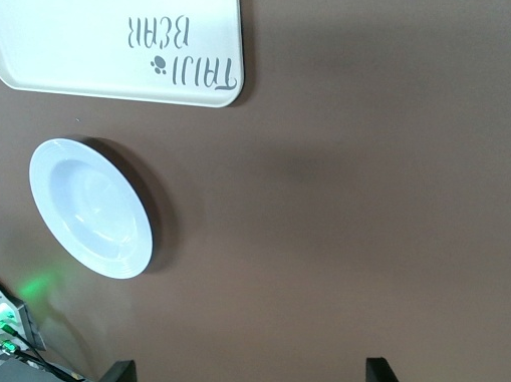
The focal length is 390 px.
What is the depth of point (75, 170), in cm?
54.1
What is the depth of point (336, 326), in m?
0.494
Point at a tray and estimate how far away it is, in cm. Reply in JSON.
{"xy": [161, 41], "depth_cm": 40.5}
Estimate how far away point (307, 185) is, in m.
0.417
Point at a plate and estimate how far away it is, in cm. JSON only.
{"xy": [91, 211], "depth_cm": 57.9}
